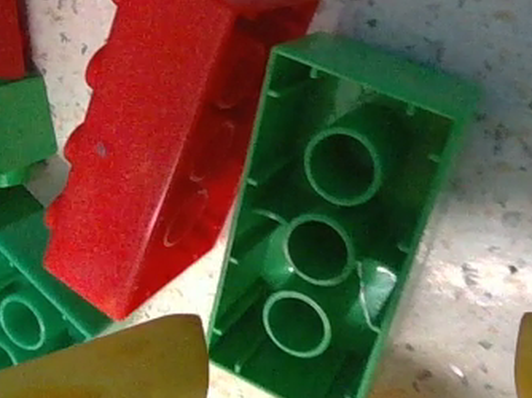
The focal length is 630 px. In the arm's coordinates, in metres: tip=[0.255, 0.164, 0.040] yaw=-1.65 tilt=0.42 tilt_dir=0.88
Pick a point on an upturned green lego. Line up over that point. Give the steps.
Upturned green lego: pixel (340, 222)
Where the gripper would land: (381, 312)
Offset right in the image ~ -0.007 m
Offset up in the image ~ 0.014 m
Image right, in the arm's axes = (cos(yaw), sin(yaw)) = (cos(-1.65), sin(-1.65)) = (-0.079, -0.997)
Image up, in the arm's axes = (-sin(yaw), cos(yaw)) = (0.997, -0.079)
Move = offset right * image right + offset up * image up = -0.007 * (-0.079, -0.997) + 0.014 * (0.997, -0.079) = (0.015, 0.006) m
Target = tip + move = (0.255, 0.164) + (0.015, 0.006) = (0.270, 0.170) m
Length of the move = sqrt(0.015**2 + 0.006**2) = 0.016 m
Lined up already (within 0.02 m)? 0.016 < 0.02, so yes
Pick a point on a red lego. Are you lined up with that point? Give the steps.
Red lego: pixel (182, 140)
Where the gripper would land: (381, 312)
Offset right in the image ~ -0.029 m
Offset up in the image ~ 0.029 m
Image right, in the arm's axes = (cos(yaw), sin(yaw)) = (cos(-1.65), sin(-1.65)) = (-0.079, -0.997)
Image up, in the arm's axes = (-sin(yaw), cos(yaw)) = (0.997, -0.079)
Move = offset right * image right + offset up * image up = -0.029 * (-0.079, -0.997) + 0.029 * (0.997, -0.079) = (0.031, 0.027) m
Target = tip + move = (0.255, 0.164) + (0.031, 0.027) = (0.286, 0.191) m
Length of the move = sqrt(0.031**2 + 0.027**2) = 0.041 m
Lined up (within 0.02 m)? 0.041 >= 0.02, so no
